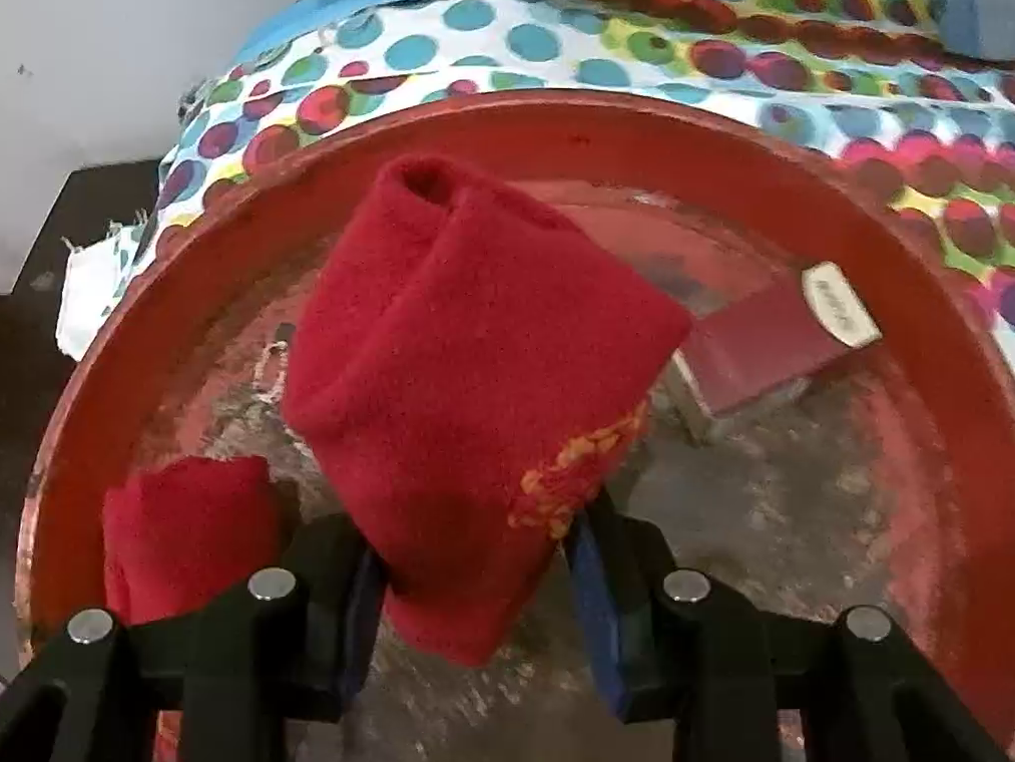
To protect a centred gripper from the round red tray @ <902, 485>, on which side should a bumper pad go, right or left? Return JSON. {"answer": "right"}
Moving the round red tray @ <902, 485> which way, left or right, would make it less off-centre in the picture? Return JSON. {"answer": "left"}
